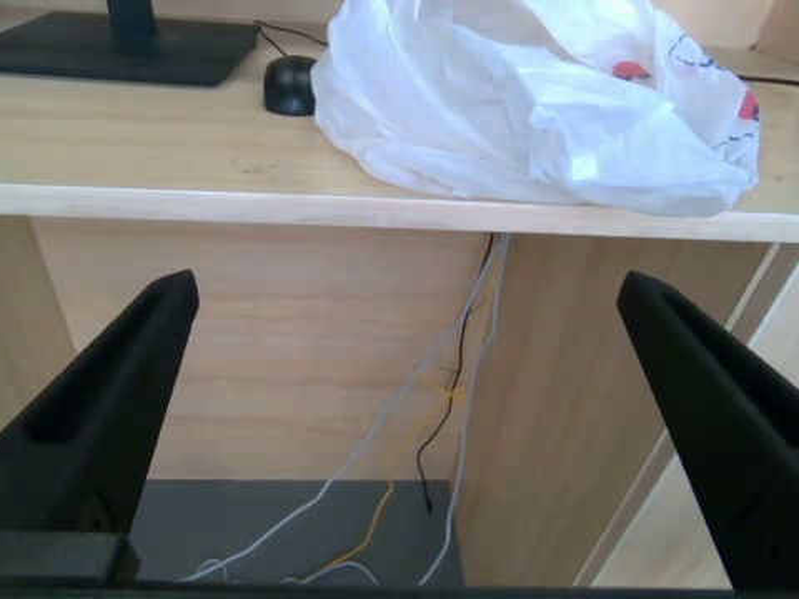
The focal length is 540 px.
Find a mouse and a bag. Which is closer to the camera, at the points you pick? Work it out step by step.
Mouse: pixel (285, 84), depth ≈ 41.4 cm
Bag: pixel (540, 100), depth ≈ 21.3 cm
Depths: 21.3 < 41.4
Answer: bag
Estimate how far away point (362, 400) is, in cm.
105.4
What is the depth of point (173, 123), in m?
0.390
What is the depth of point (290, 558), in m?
1.074
